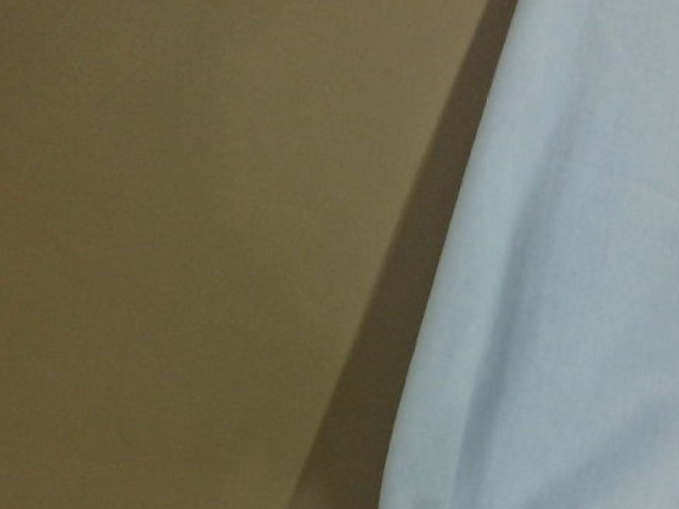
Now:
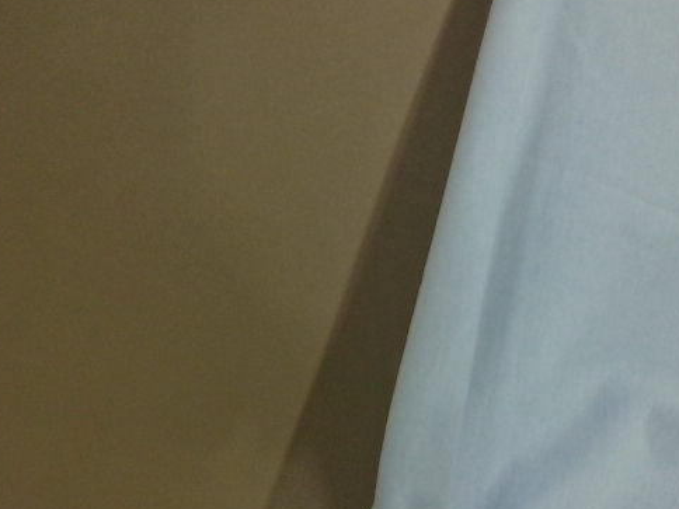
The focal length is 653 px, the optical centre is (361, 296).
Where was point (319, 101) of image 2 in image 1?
[344, 110]
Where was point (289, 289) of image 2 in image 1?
[311, 297]
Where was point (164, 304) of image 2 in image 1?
[187, 311]
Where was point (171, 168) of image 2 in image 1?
[197, 176]
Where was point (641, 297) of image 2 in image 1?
[671, 312]
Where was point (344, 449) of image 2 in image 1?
[363, 460]
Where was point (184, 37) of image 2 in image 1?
[212, 46]
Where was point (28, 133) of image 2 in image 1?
[58, 140]
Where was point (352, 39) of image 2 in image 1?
[378, 49]
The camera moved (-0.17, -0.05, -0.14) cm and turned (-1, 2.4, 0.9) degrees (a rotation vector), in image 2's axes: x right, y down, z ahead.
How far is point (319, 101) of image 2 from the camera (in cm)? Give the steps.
In image 1: (344, 110)
Lens distortion: small
Without the rotation = (344, 110) rotated by (1, -2.4, -0.9) degrees = (313, 98)
Shift in x = 313 - 319 = -6 px, too small to triangulate
Estimated depth ≈ 19.3 cm
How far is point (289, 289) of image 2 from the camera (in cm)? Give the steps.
In image 1: (311, 297)
Lens distortion: small
Without the rotation = (311, 297) rotated by (1, -2.4, -0.9) degrees = (283, 287)
Shift in x = 283 - 289 = -6 px, too small to triangulate
Estimated depth ≈ 18.9 cm
